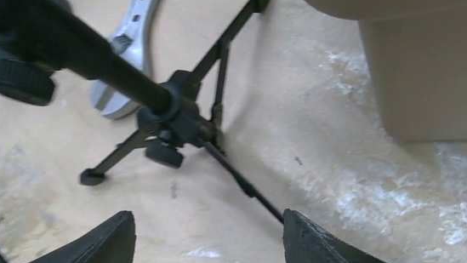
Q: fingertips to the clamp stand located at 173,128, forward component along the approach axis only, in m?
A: approx. 0.069 meters
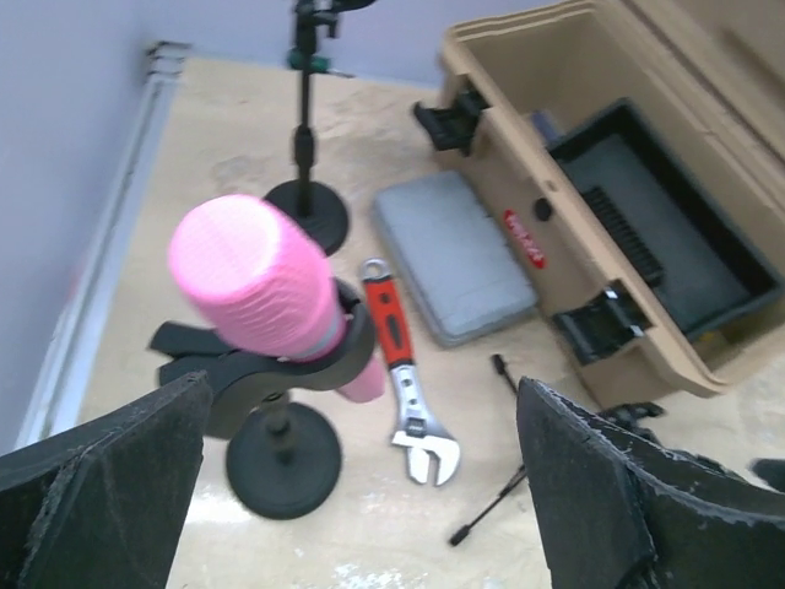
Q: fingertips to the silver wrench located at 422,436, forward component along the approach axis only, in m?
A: approx. 0.166 meters
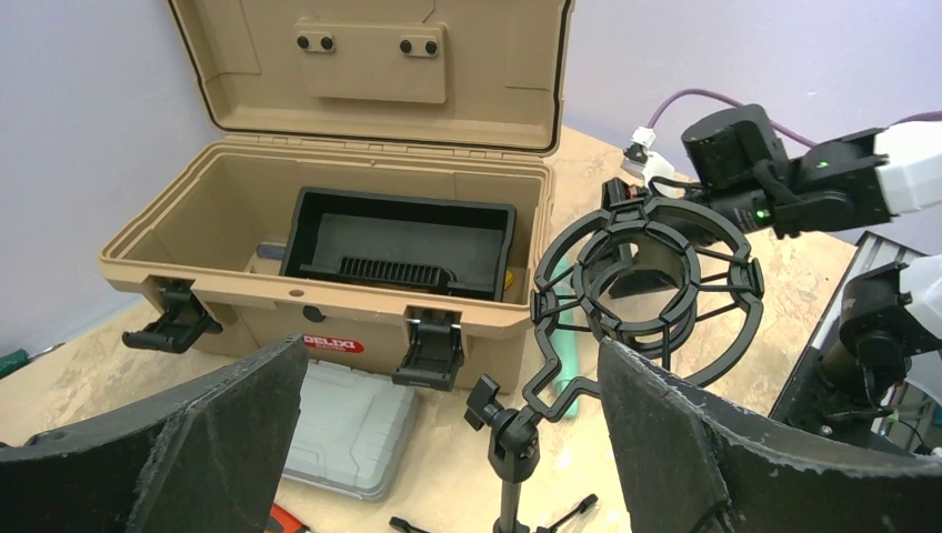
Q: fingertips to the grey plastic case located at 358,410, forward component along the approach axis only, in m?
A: approx. 0.138 meters
